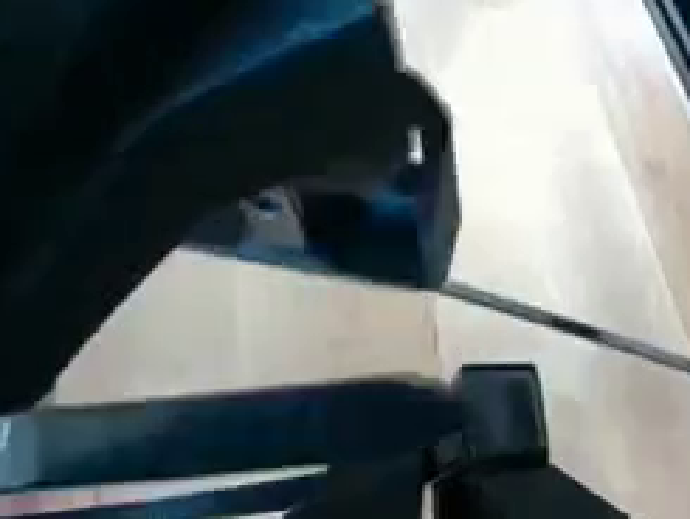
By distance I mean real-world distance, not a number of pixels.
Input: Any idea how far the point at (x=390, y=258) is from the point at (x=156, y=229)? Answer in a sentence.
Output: Between the point at (x=390, y=258) and the point at (x=156, y=229), the distance is 60 mm.
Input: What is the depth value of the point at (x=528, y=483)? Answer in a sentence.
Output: The distance from the camera to the point at (x=528, y=483) is 82 mm.
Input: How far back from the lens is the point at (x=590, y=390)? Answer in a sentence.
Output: The depth of the point at (x=590, y=390) is 242 mm.
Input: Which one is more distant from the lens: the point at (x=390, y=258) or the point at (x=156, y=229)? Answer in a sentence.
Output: Depth comparison of the point at (x=390, y=258) and the point at (x=156, y=229): the farther is the point at (x=390, y=258).
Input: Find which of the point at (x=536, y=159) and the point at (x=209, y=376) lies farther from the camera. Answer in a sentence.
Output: Of the point at (x=536, y=159) and the point at (x=209, y=376), the more distant from the viewpoint is the point at (x=536, y=159).
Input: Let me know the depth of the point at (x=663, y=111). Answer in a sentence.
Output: The distance between the lens and the point at (x=663, y=111) is 358 mm.
